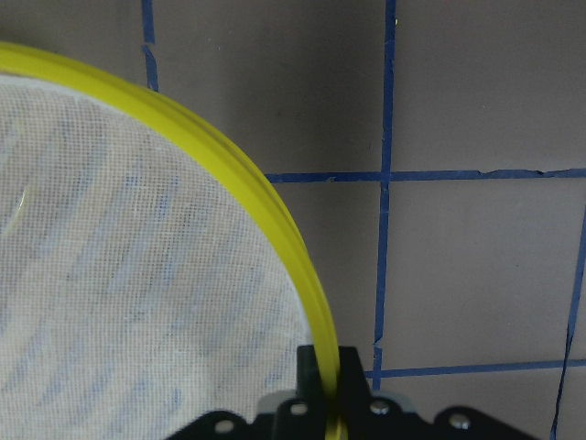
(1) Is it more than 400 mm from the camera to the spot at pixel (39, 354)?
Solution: No
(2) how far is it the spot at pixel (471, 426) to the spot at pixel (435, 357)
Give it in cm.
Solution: Around 44.3 cm
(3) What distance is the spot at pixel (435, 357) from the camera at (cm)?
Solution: Around 51.1 cm
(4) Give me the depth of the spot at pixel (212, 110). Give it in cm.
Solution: Around 42.9 cm
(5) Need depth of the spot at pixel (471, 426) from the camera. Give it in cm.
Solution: Around 10.2 cm
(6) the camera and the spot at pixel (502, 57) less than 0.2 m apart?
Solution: No
